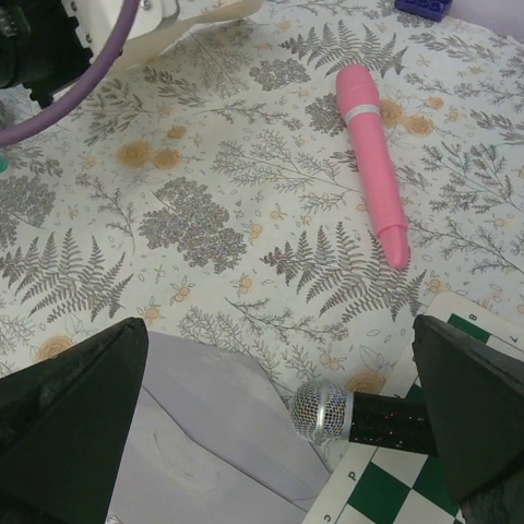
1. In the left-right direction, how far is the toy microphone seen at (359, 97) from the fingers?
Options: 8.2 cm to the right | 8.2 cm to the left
8.2 cm to the right
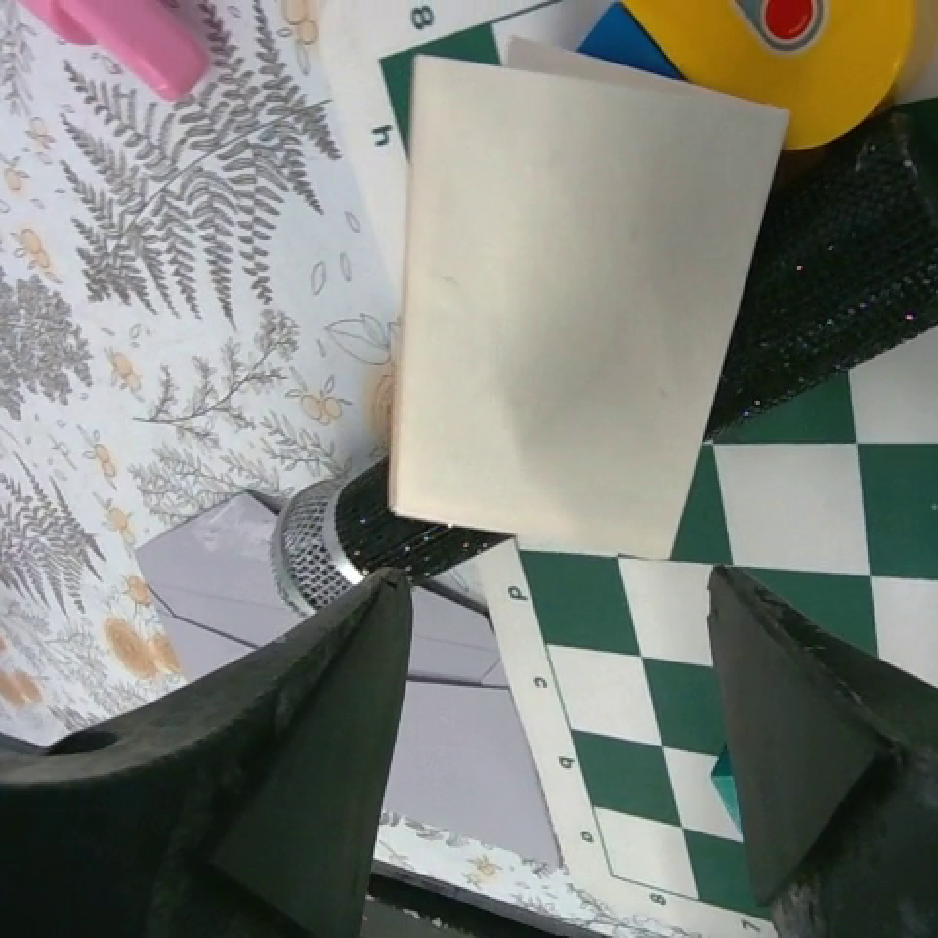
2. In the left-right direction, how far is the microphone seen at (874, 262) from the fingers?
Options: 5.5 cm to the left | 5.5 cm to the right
5.5 cm to the right
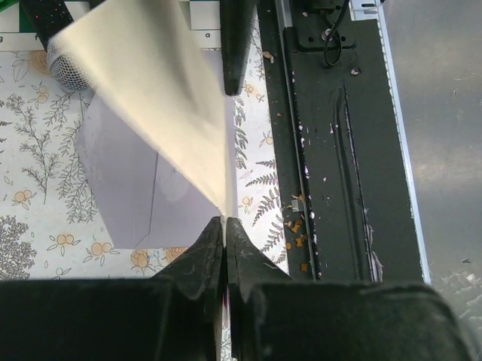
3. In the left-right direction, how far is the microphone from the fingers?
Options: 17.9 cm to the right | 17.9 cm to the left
17.9 cm to the left
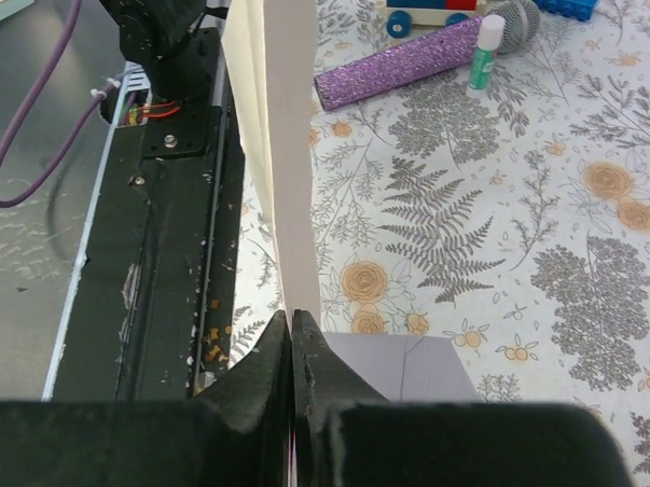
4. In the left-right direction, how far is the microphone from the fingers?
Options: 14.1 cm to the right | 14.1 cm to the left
14.1 cm to the right
